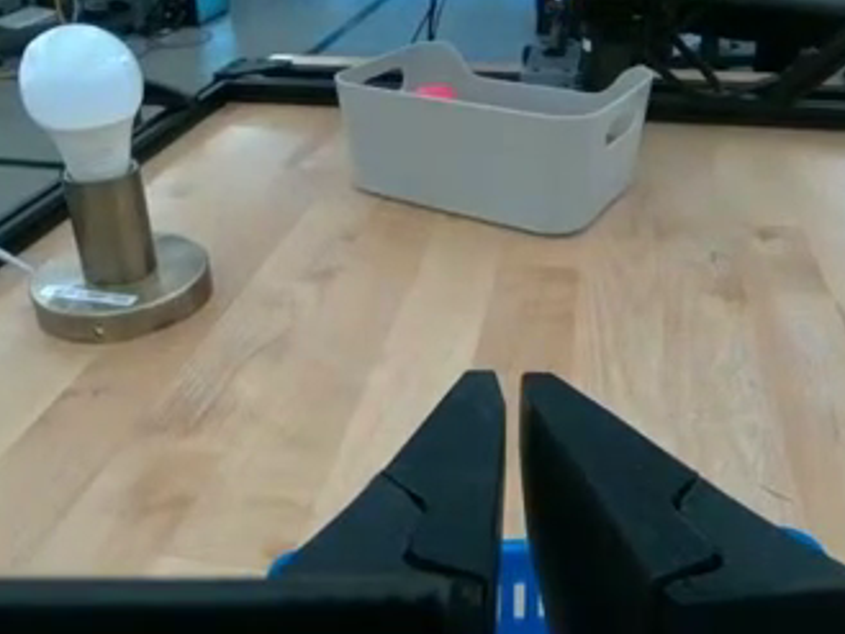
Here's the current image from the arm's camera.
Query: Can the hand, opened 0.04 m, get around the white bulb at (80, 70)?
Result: no
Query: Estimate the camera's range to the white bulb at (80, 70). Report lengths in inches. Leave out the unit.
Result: 15.8
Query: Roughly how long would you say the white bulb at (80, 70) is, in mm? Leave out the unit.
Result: 77
